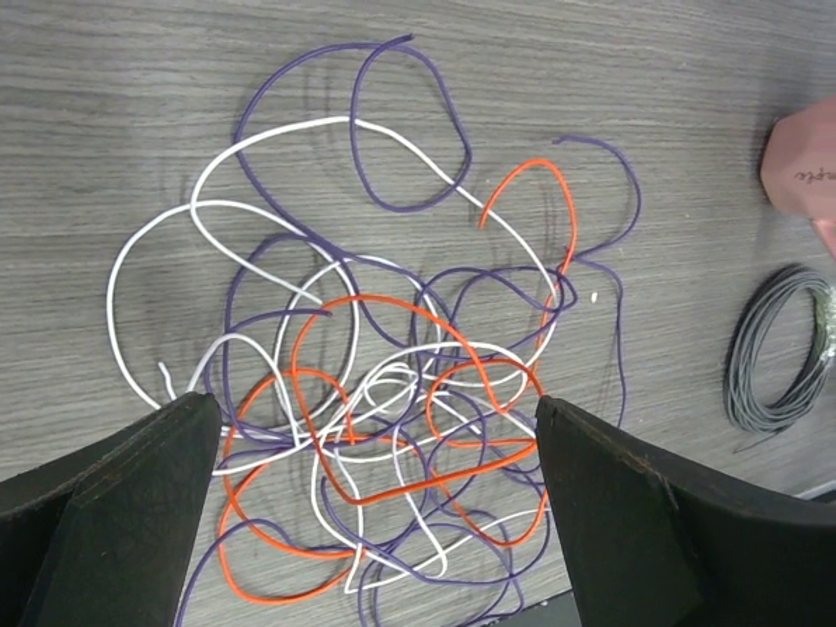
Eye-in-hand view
- how far in front of the tool tip is the pink mug, along the approach
- 7.7 inches.
- Would lining up on the pink mug mean heading right?
- Yes.
